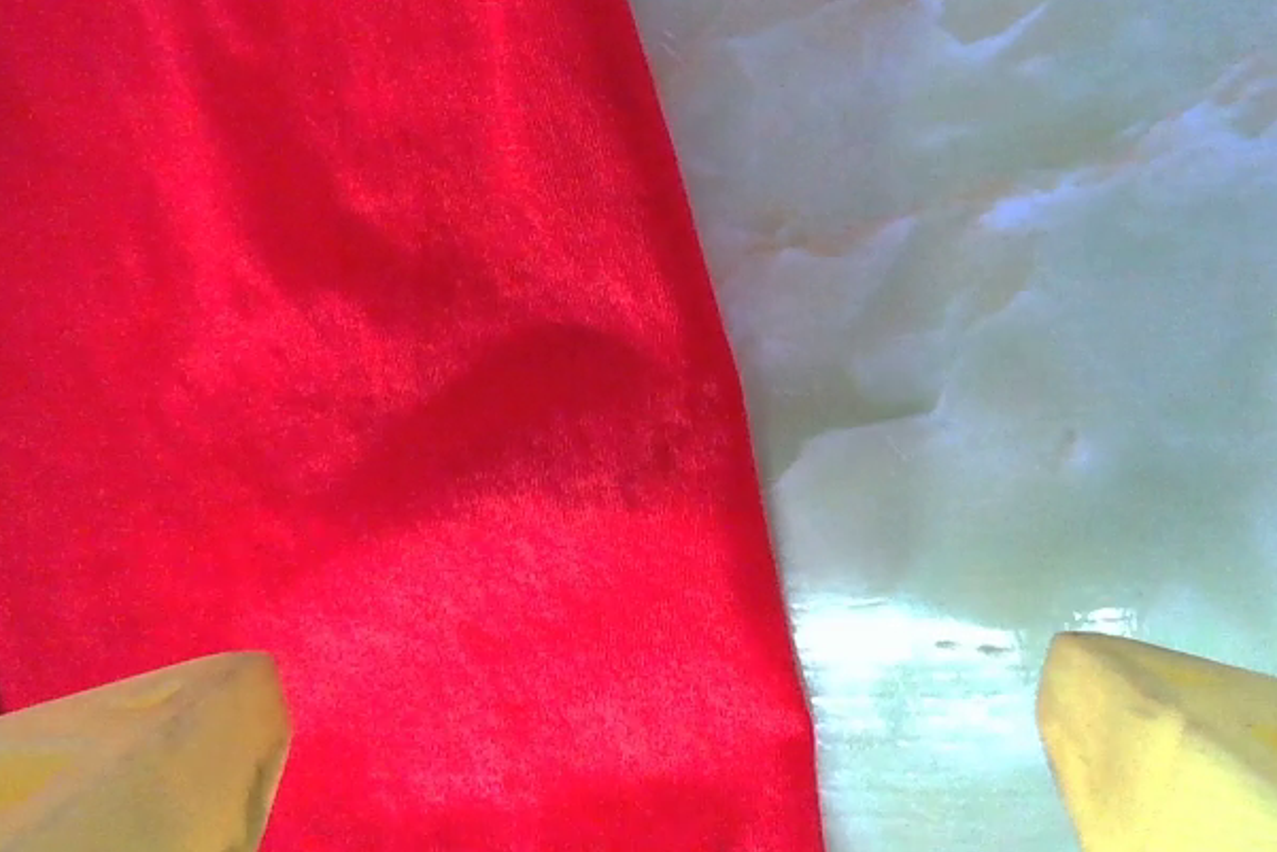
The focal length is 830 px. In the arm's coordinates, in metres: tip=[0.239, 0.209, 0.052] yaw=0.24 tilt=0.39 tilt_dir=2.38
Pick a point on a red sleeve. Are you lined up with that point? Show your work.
Red sleeve: pixel (349, 381)
Spot straight below the gripper: (713, 560)
Error right in the image ~ -0.061 m
Error up in the image ~ 0.029 m
Image right, in the arm's axes = (cos(yaw), sin(yaw)) = (cos(0.24), sin(0.24)) = (0.971, 0.238)
Image up, in the arm's axes = (-sin(yaw), cos(yaw)) = (-0.238, 0.971)
Move = error right * image right + error up * image up = -0.061 * (0.971, 0.238) + 0.029 * (-0.238, 0.971) = (-0.066, 0.014) m
Target = tip + move = (0.239, 0.209) + (-0.066, 0.014) = (0.173, 0.223) m
Distance to move = sqrt((-0.066)**2 + 0.014**2) = 0.067 m
Lined up (within 0.02 m)? 0.067 >= 0.02, so no
